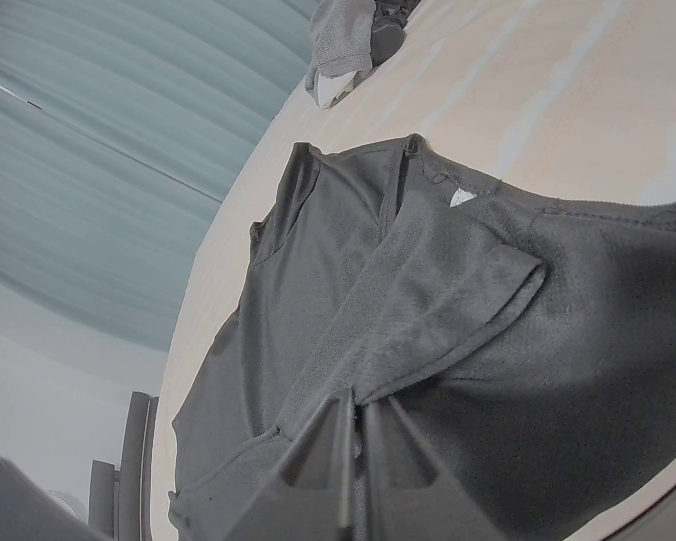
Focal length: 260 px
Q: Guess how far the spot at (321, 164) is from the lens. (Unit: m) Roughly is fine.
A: 0.27 m
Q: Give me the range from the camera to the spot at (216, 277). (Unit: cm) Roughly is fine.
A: 58 cm
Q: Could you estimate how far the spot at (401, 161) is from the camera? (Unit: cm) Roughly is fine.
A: 17 cm
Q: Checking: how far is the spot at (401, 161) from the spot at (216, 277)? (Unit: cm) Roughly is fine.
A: 53 cm
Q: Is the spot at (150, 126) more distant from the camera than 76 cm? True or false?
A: true
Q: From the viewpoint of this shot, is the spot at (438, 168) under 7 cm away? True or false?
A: false
